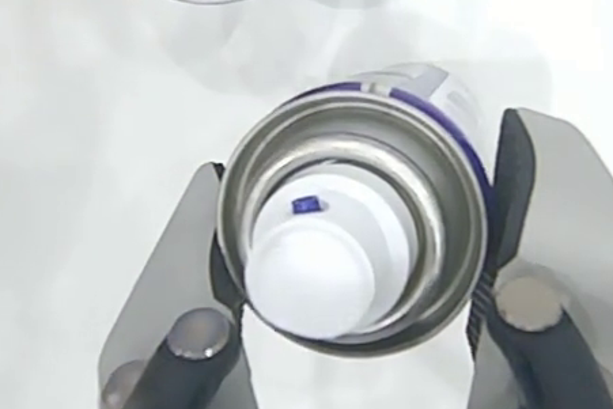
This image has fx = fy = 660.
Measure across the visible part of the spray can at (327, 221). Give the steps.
True span: about 4.2 cm
Edges: (219, 241), (489, 192)
Span in pixels = sqrt((489 - 219)^2 + (241 - 192)^2) = 274 px
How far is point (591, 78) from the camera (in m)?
0.187
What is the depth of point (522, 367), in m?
0.080
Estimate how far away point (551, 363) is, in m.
0.079
